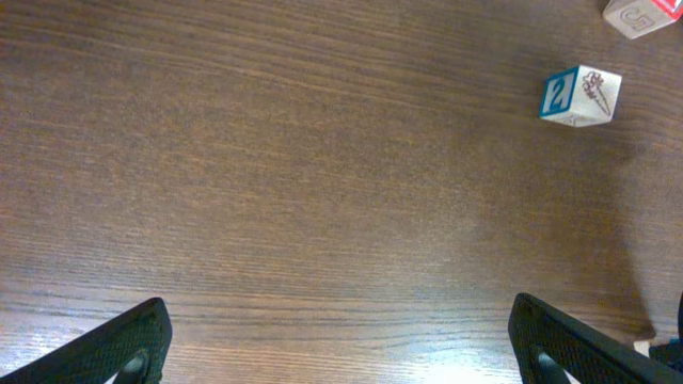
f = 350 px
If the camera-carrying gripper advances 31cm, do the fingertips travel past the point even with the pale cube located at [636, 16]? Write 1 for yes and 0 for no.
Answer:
1
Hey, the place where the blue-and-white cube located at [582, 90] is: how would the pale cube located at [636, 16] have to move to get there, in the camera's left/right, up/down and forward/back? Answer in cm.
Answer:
left 4.7 / down 5.4 / back 1.6
